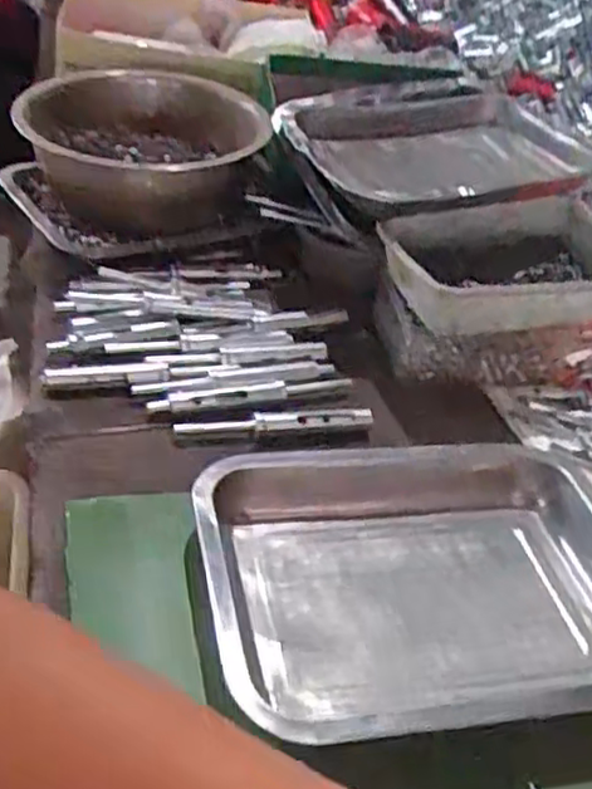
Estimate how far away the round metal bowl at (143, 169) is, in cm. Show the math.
Edge pixels: (16, 129), (272, 129)
Actual size ≈ 24.4 cm
Size in the image = 272 - 16 = 256 px
Focal length ≈ 830 px
Depth = focal length × actual size / size in the image = 830 × 24.4 / 256 = 79.1 cm
